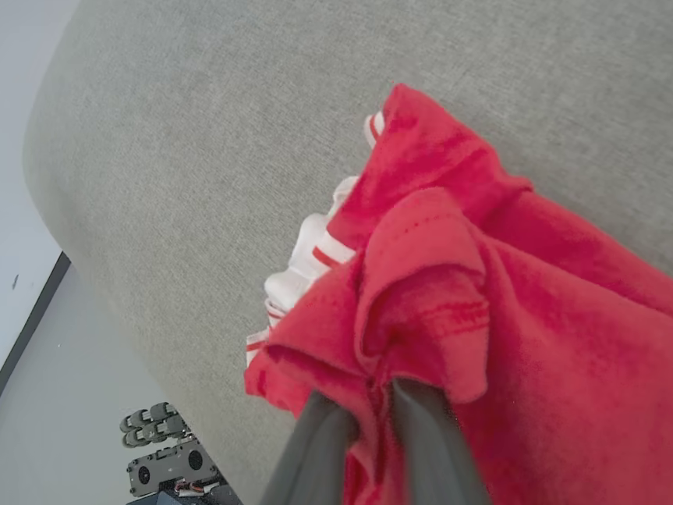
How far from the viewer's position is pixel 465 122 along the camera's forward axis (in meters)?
0.173

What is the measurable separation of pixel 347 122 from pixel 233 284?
0.115 m

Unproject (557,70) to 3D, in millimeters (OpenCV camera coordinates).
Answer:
(94, -78, 159)

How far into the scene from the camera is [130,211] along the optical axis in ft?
0.985

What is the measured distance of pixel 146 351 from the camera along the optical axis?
0.280 m

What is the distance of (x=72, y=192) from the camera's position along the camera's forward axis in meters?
0.349

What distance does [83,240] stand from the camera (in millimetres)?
336

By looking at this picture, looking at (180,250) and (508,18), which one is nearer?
(508,18)

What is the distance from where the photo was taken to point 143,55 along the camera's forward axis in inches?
12.19

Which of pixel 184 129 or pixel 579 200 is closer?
pixel 579 200

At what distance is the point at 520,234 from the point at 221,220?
17.7cm

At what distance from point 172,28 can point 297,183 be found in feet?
0.596

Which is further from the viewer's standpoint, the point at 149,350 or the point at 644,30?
the point at 149,350

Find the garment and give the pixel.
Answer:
(572, 358)

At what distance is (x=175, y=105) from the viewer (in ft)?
0.915

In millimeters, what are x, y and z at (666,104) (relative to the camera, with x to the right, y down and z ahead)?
(127, -58, 138)

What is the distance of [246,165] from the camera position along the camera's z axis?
237 mm

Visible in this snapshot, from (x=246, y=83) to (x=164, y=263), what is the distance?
132mm
